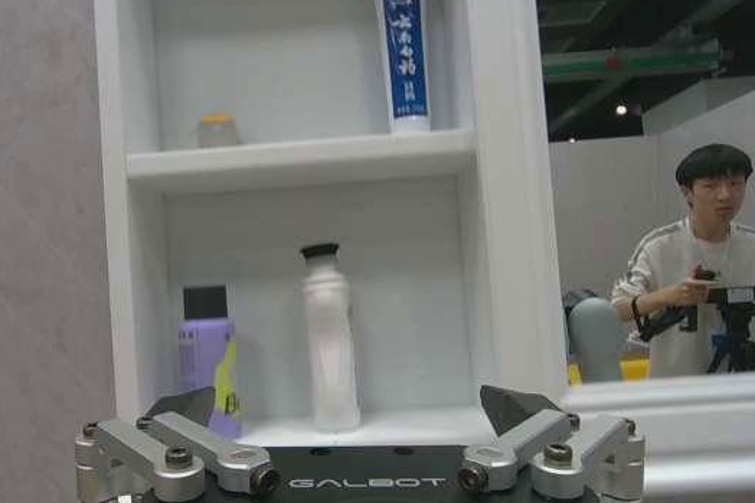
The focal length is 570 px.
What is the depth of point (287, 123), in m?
0.51
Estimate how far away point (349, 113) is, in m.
0.51
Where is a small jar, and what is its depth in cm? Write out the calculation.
Position in the image: (218, 130)
Edge pixels: (198, 131), (237, 131)
Span in the image = 237 - 198 = 39 px
True span ≈ 3.2 cm
Distance from the camera = focal length × true span / span in the image = 570 × 3.2 / 39 = 46.8 cm
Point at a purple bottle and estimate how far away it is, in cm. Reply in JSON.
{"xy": [209, 365], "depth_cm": 43.1}
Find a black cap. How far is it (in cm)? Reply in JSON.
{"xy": [319, 251], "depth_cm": 45.2}
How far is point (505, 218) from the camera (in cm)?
39.2
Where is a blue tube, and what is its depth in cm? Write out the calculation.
Position in the image: (402, 35)
Edge pixels: (385, 36), (424, 34)
Span in the image = √((424 - 385)² + (36 - 34)²) = 39 px
True span ≈ 3.2 cm
Distance from the camera = focal length × true span / span in the image = 570 × 3.2 / 39 = 46.8 cm
